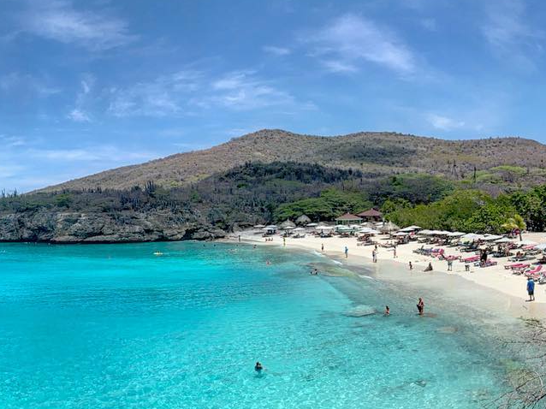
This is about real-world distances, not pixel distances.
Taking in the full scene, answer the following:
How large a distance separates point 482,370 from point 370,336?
18.6 feet

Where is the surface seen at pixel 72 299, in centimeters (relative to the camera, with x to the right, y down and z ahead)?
(-1452, 689, 3341)

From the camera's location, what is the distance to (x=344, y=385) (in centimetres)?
1721

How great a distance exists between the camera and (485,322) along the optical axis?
25.3 m

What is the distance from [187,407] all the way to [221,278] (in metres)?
27.5

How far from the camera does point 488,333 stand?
2328 centimetres

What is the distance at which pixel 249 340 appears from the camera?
22914mm

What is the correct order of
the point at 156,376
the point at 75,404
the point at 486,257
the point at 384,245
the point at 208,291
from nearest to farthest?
the point at 75,404 → the point at 156,376 → the point at 208,291 → the point at 486,257 → the point at 384,245

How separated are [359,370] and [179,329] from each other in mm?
10314

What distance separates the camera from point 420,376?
18115 millimetres

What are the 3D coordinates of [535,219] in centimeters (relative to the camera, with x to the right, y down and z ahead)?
(3243, 205, 6628)

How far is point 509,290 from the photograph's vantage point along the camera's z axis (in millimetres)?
32525

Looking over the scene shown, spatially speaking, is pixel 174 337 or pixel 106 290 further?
pixel 106 290

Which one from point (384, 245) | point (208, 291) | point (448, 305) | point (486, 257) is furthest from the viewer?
point (384, 245)

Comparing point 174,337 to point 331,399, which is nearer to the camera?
point 331,399

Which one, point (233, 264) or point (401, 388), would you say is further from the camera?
point (233, 264)

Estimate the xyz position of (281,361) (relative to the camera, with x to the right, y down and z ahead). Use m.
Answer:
(0.28, 6.40, 19.84)

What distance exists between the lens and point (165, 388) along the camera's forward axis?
16911 mm

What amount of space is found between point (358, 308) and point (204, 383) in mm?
14240

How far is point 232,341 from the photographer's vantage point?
22788mm

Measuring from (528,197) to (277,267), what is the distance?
37.5 m

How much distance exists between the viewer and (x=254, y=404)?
15724 mm

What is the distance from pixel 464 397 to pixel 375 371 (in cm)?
323
